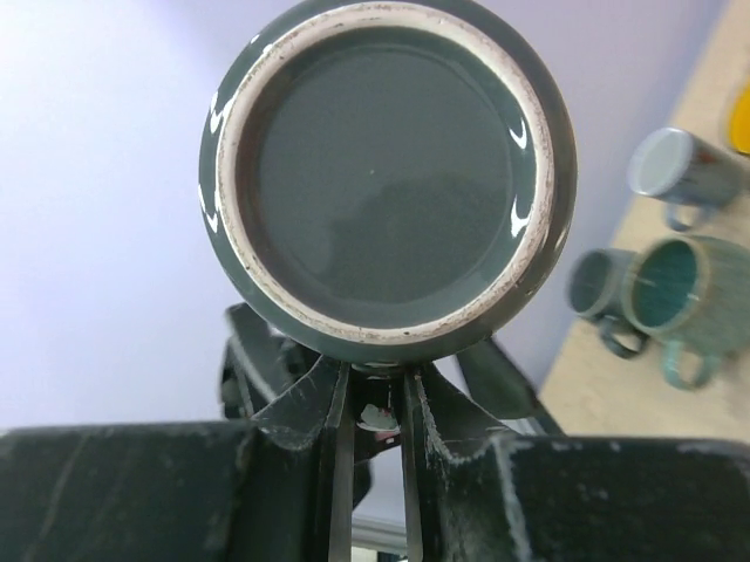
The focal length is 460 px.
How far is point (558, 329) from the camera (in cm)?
70.4
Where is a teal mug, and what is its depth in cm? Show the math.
Pixel: (387, 180)
Edges: (199, 182), (574, 182)
Apparent span = 574 - 199 = 375 px
Physical span ~ 7.7 cm
Distance from the camera = focal length * physical span / apparent span = 460 * 7.7 / 375 = 9.4 cm
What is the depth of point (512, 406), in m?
0.22
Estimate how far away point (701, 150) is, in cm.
42.9
